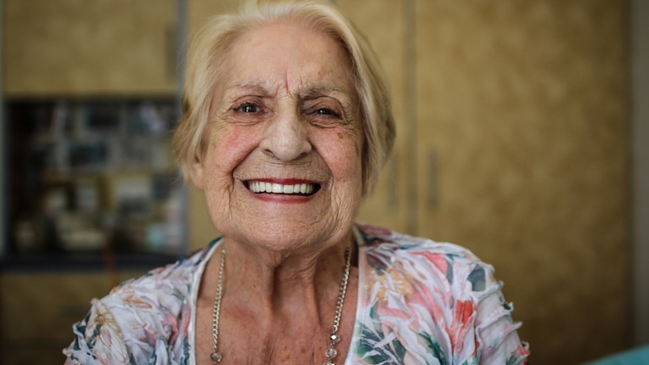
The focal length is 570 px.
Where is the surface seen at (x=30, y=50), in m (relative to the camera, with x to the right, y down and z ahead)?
(-1.47, -0.66, 2.82)

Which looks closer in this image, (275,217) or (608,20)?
(275,217)

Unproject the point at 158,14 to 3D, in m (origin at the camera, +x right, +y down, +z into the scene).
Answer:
(-0.84, -0.85, 2.85)

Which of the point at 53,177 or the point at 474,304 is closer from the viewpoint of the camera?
the point at 474,304

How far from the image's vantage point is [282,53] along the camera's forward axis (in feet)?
3.31

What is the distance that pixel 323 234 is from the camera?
1.01m

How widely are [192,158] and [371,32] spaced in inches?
69.4

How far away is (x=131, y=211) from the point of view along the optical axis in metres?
3.18

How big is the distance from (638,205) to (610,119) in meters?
0.44

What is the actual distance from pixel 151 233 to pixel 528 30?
2181mm

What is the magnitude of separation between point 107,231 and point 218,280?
2166mm

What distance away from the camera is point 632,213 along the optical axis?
2.76 meters

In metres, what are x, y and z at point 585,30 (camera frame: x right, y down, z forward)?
(1.25, -0.73, 2.73)

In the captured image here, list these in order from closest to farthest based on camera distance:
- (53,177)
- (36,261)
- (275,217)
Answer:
(275,217)
(36,261)
(53,177)

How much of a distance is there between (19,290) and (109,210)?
2.20 ft

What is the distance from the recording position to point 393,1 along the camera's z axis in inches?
106

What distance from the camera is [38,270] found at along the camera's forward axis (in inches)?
105

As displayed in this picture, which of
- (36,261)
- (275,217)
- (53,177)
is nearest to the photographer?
(275,217)

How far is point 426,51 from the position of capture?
106 inches

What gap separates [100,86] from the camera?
2826 millimetres

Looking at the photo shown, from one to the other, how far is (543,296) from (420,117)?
3.44 ft

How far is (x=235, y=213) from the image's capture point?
1.01 m

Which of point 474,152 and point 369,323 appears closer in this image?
point 369,323
